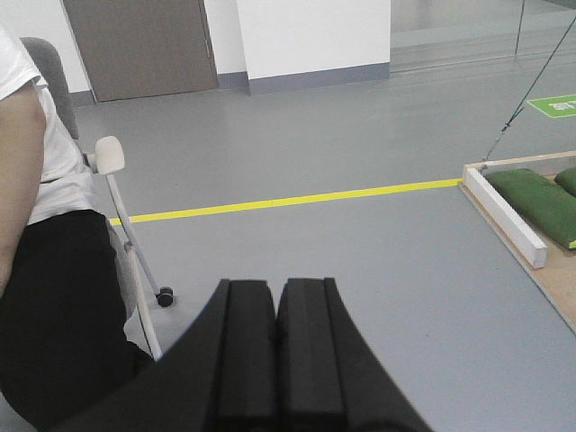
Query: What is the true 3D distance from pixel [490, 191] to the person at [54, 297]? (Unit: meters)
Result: 1.412 meters
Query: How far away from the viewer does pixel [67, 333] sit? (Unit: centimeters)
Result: 70.9 centimeters
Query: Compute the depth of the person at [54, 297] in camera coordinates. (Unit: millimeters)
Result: 724 millimeters
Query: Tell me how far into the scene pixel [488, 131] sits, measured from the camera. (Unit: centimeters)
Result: 219.5 centimeters
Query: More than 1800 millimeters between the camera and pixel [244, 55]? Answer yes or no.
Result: Yes
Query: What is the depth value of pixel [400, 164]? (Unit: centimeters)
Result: 201.3 centimeters
